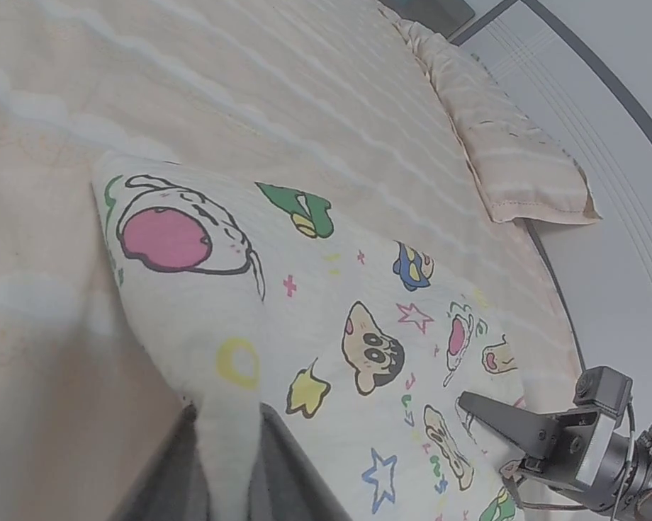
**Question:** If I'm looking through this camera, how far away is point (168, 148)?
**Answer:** 0.160 m

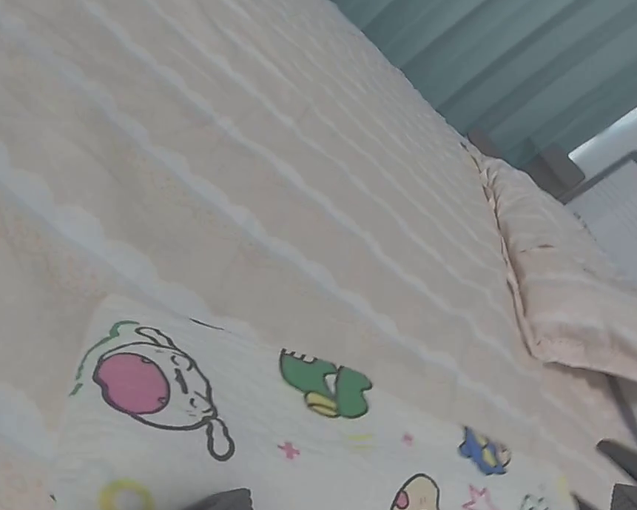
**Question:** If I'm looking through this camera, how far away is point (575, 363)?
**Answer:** 0.458 m

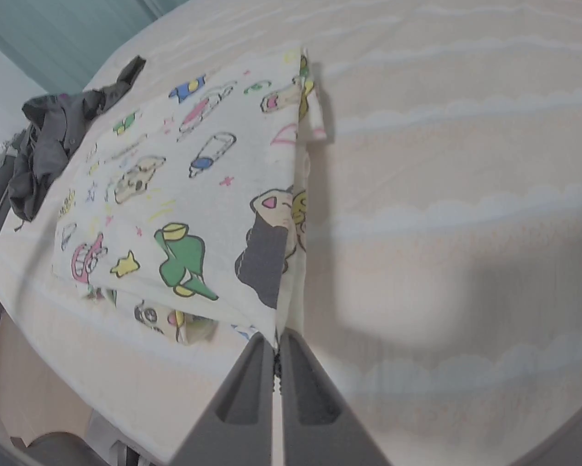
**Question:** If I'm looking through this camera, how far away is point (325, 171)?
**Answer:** 0.145 m

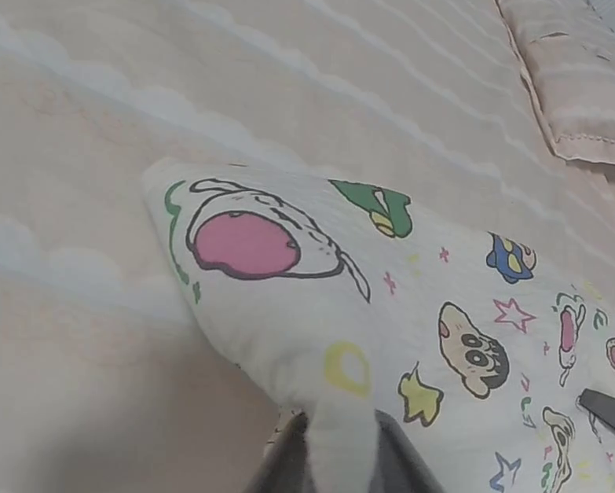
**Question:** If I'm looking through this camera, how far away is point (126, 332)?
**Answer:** 0.125 m

